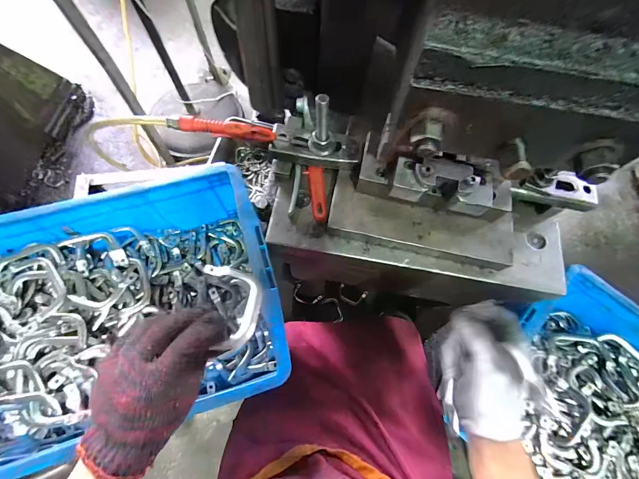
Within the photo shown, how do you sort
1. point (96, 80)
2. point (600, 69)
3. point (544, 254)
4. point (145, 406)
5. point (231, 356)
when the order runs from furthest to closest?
point (96, 80)
point (231, 356)
point (544, 254)
point (145, 406)
point (600, 69)

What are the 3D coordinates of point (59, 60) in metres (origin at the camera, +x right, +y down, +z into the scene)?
(-1.397, -0.965, 1.598)

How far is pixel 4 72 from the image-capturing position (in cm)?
116.5

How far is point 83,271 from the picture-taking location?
482 mm

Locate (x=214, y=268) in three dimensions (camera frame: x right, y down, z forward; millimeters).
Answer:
(-126, 35, 355)

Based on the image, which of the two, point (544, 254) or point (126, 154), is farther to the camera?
point (126, 154)

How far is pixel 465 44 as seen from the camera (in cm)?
19.1

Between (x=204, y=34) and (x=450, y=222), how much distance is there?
126.8 centimetres

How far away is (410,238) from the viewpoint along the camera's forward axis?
423 mm

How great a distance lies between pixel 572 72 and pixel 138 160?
5.275 ft

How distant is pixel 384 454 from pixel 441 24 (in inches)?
20.61

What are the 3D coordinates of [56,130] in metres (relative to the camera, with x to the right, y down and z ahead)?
(-1.245, -0.515, 1.410)

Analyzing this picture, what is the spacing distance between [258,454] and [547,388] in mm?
524

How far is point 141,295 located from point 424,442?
1.677 feet

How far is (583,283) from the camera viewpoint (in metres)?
0.526

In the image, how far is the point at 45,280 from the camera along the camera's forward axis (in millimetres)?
468

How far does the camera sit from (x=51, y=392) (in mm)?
419

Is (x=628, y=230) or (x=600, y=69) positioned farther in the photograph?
(x=628, y=230)

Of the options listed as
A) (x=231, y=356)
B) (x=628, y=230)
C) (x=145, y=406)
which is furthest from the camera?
(x=628, y=230)

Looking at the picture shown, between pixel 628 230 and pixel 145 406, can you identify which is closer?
pixel 145 406

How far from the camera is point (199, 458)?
998mm

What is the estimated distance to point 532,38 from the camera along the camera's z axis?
0.616 ft

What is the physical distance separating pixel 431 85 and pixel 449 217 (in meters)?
0.261
